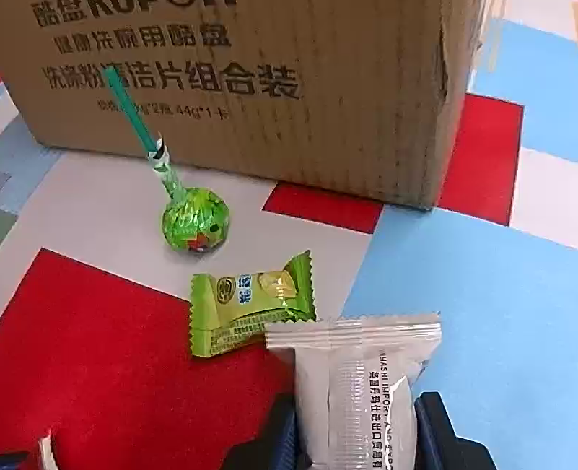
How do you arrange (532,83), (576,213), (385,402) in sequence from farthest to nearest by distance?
1. (532,83)
2. (576,213)
3. (385,402)

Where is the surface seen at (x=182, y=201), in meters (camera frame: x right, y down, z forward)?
(-0.039, -0.013, 0.158)

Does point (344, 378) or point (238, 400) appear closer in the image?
point (344, 378)

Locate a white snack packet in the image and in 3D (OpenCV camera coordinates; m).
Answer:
(358, 417), at (0.015, 0.041, 0.094)

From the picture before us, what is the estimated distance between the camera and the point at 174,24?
0.132m

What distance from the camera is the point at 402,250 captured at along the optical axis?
15.6 centimetres

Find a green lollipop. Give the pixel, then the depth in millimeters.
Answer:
(195, 222), 157 millimeters

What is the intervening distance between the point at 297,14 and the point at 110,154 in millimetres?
148

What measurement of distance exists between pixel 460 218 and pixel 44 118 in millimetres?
214

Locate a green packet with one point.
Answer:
(253,302)

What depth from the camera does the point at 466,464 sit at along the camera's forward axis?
0.076m

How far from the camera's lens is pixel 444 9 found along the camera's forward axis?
9.5 cm

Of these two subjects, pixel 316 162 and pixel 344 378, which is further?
pixel 316 162

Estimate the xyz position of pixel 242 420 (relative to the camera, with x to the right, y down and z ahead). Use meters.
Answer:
(-0.016, 0.057, 0.130)

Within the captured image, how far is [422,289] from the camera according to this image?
14.6 cm

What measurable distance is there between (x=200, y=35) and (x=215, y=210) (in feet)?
0.206

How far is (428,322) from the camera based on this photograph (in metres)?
0.115

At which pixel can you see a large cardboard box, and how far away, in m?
(242,6), 0.117 m

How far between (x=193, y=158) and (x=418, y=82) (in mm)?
108

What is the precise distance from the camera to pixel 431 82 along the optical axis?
0.372 feet

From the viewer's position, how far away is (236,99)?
0.493ft
